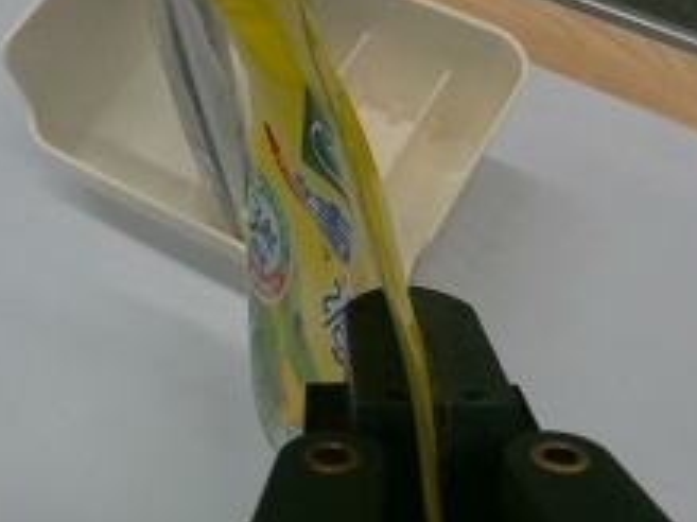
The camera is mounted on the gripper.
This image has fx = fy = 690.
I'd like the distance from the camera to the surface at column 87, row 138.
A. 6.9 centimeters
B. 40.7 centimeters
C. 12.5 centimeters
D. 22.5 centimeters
B
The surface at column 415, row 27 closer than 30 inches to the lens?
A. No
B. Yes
B
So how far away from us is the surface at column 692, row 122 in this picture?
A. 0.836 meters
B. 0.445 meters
B
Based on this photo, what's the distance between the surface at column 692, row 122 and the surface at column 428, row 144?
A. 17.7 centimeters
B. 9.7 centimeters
A
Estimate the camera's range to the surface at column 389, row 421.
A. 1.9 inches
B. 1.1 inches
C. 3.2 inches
C
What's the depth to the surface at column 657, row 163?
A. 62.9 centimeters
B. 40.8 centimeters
B
